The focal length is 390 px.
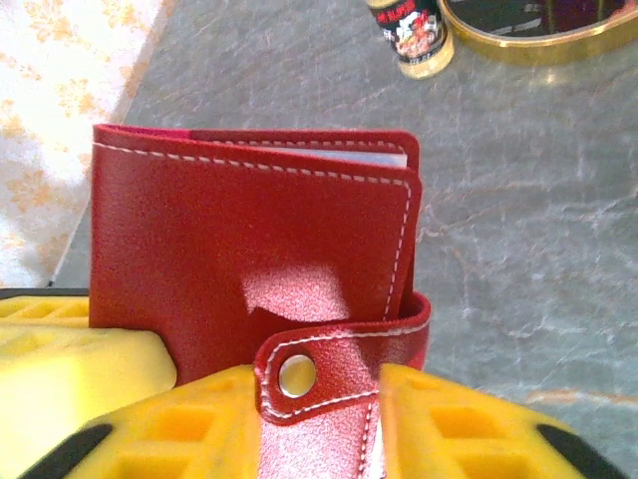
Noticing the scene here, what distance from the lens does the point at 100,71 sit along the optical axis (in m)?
0.548

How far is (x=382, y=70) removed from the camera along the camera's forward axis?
29.4 cm

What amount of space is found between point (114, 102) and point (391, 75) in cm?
46.3

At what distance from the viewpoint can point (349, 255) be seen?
90 mm

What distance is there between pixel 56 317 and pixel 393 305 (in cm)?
9.1

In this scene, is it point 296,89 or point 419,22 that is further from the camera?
point 296,89

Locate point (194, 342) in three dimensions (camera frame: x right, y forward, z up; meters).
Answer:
(-0.030, 0.092, -0.025)

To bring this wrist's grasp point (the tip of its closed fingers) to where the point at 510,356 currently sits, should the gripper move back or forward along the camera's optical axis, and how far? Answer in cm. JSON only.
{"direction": "forward", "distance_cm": 10.1}

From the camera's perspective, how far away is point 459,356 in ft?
0.680

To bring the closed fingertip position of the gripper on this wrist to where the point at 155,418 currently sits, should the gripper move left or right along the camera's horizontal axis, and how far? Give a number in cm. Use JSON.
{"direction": "left", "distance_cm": 3.0}

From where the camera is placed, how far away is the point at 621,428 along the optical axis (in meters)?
0.165

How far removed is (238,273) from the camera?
0.089 m

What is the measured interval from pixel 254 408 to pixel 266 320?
19 mm

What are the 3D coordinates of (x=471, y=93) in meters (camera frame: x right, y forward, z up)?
(0.095, 0.249, 0.092)

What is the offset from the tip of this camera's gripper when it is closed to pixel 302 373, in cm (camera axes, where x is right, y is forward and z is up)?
(-0.5, -0.6, 0.4)

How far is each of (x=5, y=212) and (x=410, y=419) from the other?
616 millimetres

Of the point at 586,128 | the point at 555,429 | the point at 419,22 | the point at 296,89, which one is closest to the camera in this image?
the point at 555,429

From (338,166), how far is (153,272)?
4.8cm

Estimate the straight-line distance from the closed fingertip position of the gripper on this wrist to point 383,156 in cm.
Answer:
5.6

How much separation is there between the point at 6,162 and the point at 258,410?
57.9 centimetres

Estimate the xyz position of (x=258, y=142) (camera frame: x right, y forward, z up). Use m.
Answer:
(-0.016, 0.096, 0.023)

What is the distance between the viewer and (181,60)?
0.470m

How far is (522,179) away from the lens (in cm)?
21.6

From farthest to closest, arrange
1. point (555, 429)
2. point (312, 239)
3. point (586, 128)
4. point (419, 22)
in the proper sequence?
1. point (419, 22)
2. point (586, 128)
3. point (312, 239)
4. point (555, 429)

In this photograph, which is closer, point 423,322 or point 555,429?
point 555,429

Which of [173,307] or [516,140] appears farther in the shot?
[516,140]

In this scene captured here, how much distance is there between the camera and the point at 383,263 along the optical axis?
91mm
